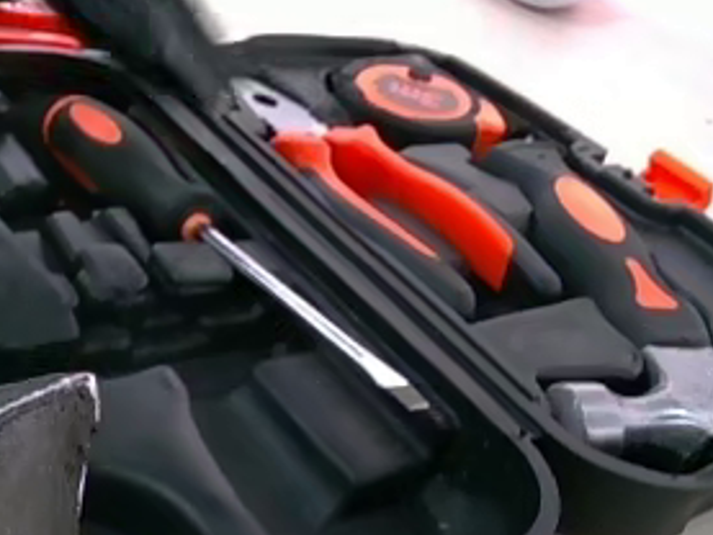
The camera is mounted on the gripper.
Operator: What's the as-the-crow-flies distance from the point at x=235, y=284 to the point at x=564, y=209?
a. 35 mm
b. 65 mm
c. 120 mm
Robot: c
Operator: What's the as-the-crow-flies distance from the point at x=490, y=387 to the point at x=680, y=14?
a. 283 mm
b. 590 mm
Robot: b
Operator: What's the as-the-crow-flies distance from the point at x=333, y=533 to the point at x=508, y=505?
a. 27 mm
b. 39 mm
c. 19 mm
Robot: b
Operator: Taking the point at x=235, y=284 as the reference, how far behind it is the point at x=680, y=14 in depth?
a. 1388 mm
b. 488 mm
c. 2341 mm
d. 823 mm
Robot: b
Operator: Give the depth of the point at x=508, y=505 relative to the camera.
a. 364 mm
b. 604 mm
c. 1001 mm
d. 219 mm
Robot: d
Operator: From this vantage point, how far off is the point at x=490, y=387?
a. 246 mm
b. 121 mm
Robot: a
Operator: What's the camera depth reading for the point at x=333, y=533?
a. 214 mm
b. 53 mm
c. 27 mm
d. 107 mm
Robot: a
